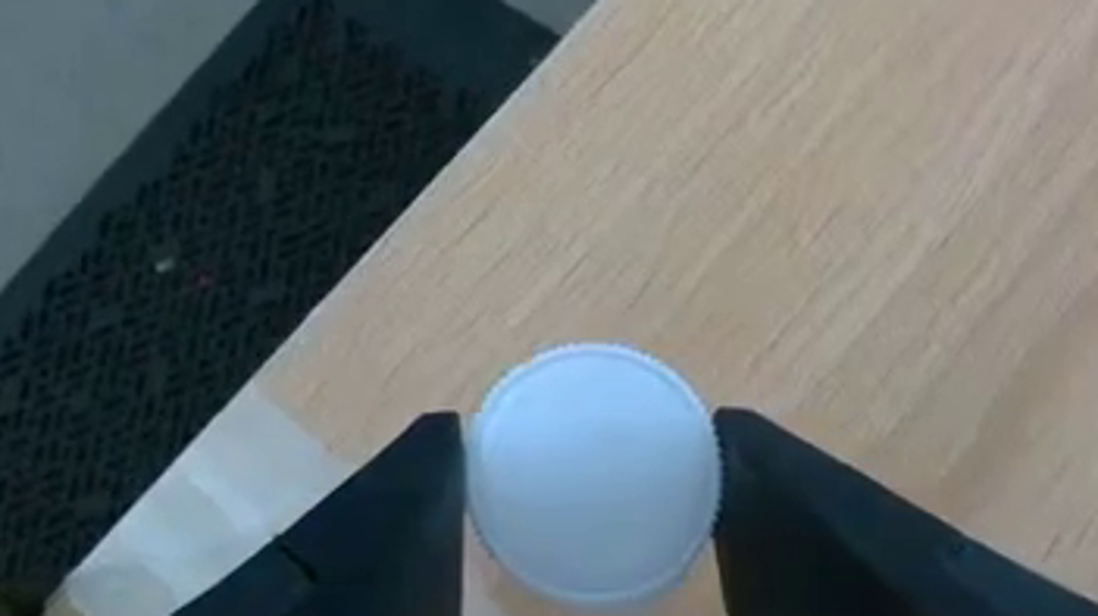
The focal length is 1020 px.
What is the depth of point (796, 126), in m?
0.17
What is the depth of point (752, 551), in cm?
9.2
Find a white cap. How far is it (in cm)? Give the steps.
Position in the image: (595, 476)
Opposite edges: (594, 345), (594, 608)
Size in pixels = 608 - 345 = 263 px
Physical size ≈ 2.6 cm
Depth = focal length · physical size / size in pixels = 1020 · 2.6 / 263 = 10.1 cm
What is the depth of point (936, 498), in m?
0.16
